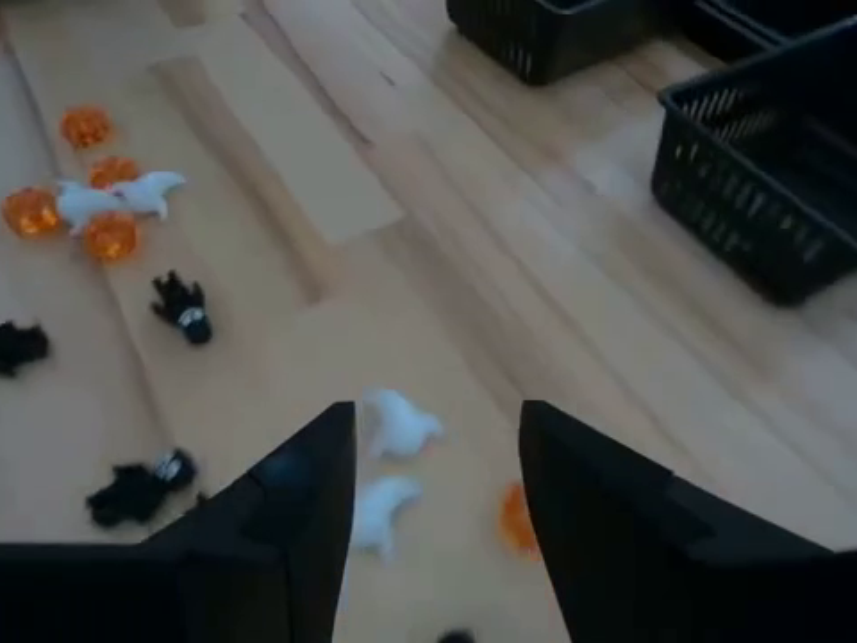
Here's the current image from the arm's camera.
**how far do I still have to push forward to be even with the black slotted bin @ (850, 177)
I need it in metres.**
0.224

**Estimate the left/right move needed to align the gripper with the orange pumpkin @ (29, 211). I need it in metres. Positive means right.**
-0.171

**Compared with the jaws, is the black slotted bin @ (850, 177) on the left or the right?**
right

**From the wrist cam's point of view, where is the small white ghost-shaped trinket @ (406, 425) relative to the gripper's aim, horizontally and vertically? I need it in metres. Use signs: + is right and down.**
[-0.002, +0.052]

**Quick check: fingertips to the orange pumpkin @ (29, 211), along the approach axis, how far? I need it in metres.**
0.166

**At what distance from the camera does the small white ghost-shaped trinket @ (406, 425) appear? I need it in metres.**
0.209

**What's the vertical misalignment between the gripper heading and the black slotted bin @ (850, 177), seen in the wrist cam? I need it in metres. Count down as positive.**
-0.020

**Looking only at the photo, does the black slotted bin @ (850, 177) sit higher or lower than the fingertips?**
higher

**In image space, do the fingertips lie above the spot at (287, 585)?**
yes

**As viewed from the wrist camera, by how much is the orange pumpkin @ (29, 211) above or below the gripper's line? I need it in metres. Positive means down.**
-0.011

